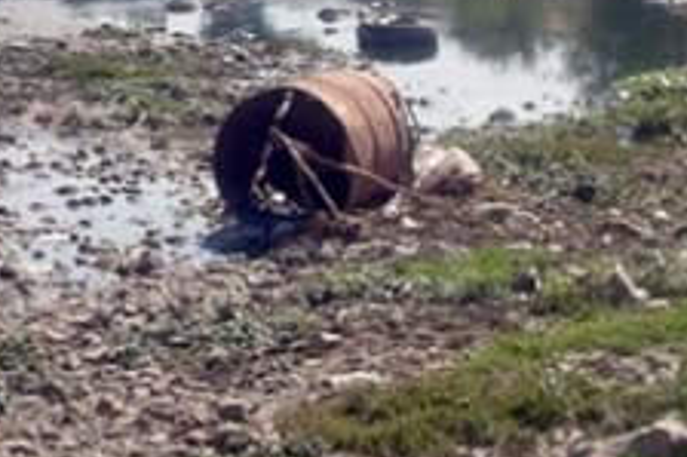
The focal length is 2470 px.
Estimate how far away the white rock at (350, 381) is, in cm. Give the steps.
Edges: (324, 384), (382, 376)
Real span ≈ 29.2 cm
Span in the image = √((382 − 324)² + (384 − 376)²) = 59 px
Distance = focal length × real span / span in the image = 2470 × 29.2 / 59 = 1222.4 cm
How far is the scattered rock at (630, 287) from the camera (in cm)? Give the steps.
Edges: (612, 269), (649, 305)
Real span ≈ 29.3 cm
Span in the image = √((649 − 612)² + (305 − 269)²) = 52 px
Distance = focal length × real span / span in the image = 2470 × 29.3 / 52 = 1391.8 cm
